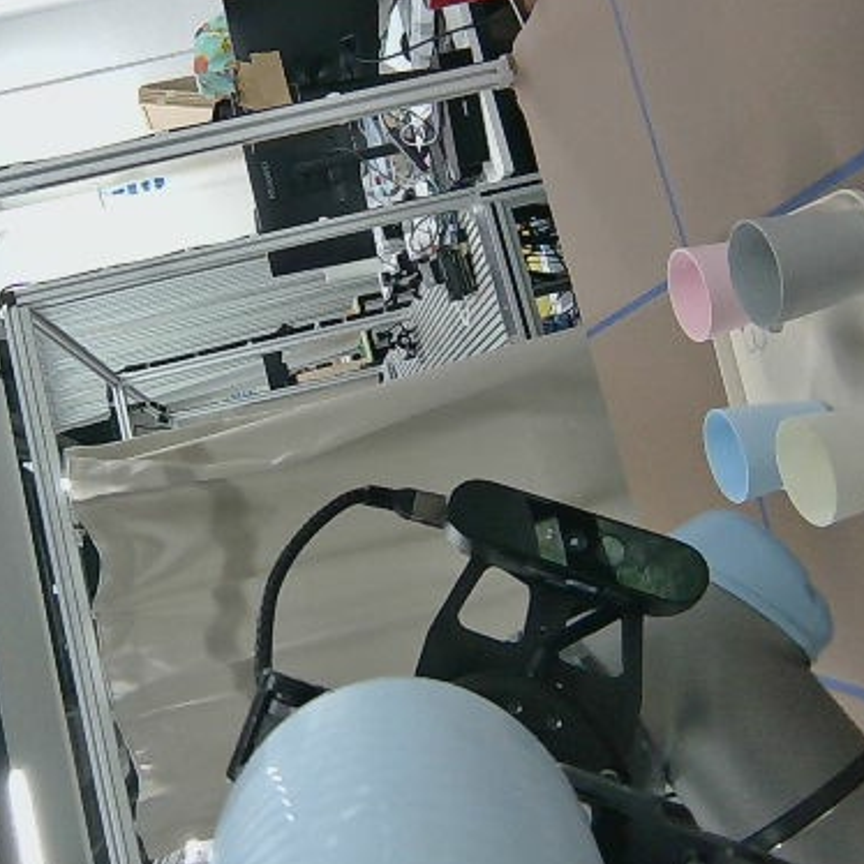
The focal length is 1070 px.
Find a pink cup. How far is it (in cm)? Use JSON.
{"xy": [701, 292], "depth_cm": 83.6}
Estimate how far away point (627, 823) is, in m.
0.27
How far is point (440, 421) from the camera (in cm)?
196.9
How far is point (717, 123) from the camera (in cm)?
92.2
